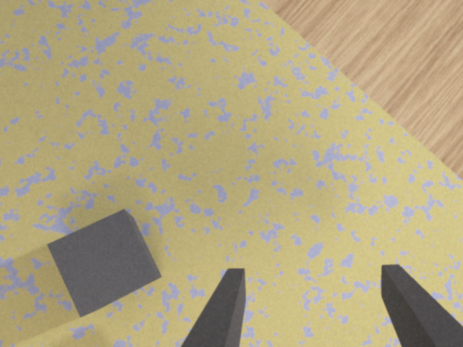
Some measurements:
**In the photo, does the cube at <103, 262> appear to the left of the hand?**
Yes.

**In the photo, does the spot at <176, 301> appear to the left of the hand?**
Yes.

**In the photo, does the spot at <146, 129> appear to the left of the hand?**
Yes.

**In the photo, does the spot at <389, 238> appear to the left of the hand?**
No.

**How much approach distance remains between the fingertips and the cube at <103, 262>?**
1.0 centimeters.

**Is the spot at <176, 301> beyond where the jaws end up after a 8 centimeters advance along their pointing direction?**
No.

